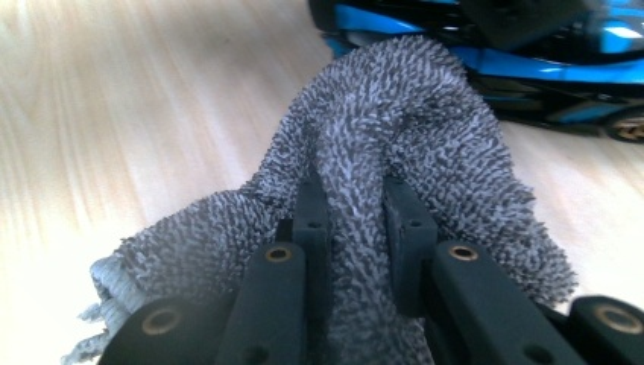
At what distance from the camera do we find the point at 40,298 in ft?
0.434

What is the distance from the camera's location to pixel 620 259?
0.105 meters

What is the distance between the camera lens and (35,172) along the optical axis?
15.4cm

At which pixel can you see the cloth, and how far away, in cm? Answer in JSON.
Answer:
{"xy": [395, 114], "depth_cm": 8.7}

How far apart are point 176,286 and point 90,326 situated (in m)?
0.071

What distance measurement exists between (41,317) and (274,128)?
0.119 meters

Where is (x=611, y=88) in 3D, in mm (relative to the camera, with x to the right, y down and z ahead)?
(89, -28, 100)

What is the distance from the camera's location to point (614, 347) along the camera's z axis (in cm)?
4.7

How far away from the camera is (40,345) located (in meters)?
0.126

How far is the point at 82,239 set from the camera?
0.453ft

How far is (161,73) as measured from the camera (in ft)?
0.533

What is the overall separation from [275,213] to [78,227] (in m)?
0.104

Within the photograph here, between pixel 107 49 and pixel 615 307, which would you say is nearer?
pixel 615 307

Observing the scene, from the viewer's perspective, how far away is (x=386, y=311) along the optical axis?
0.074 m

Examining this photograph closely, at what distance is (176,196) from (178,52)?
0.077 meters

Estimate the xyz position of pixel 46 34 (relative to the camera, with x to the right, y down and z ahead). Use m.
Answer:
(-0.157, -0.084, 0.187)

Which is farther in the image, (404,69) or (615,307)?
(404,69)

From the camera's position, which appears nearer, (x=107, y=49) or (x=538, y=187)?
(x=538, y=187)
